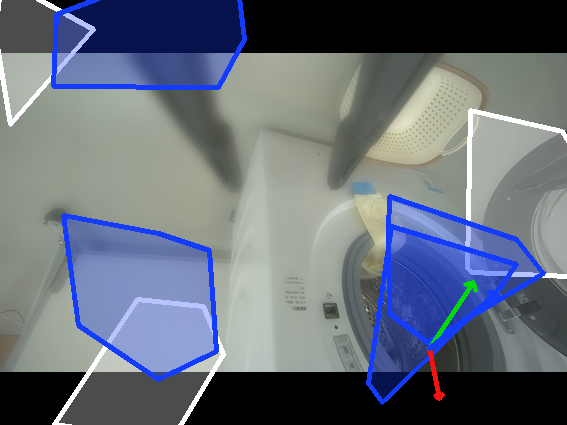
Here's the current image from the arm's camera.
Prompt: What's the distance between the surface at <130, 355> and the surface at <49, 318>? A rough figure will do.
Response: roughly 12 inches

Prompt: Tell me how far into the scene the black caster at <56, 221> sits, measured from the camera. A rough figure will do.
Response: roughly 28 inches

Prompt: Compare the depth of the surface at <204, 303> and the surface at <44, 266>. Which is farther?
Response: the surface at <44, 266>

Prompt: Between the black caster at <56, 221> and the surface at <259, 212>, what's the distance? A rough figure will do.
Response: roughly 31 inches

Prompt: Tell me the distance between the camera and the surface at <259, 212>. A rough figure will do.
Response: roughly 17 inches

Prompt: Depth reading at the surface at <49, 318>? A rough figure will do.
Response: roughly 27 inches

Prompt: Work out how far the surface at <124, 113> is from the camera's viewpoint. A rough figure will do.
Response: roughly 21 inches

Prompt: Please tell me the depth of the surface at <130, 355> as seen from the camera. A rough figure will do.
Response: roughly 27 inches

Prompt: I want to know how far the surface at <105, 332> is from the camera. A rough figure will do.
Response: roughly 28 inches

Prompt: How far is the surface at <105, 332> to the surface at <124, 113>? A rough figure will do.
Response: roughly 27 inches

